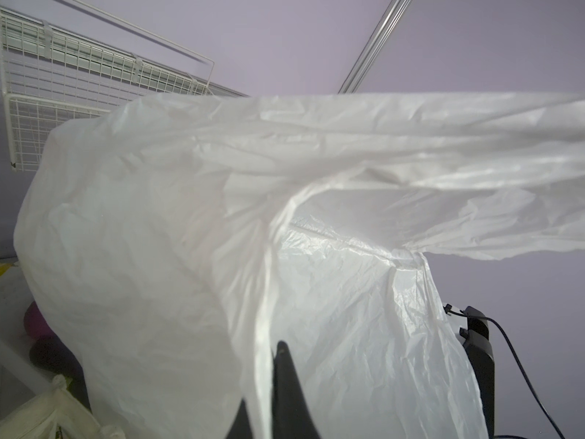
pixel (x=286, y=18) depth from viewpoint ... 19 inches.
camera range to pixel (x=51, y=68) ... 12 inches.
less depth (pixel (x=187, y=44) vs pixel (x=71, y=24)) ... Pixel (x=71, y=24).
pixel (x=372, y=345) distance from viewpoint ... 9 inches.
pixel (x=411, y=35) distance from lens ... 25 inches.
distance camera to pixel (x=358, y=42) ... 25 inches.
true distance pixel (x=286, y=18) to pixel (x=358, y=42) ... 10 inches.
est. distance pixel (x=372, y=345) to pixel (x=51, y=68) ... 19 inches.
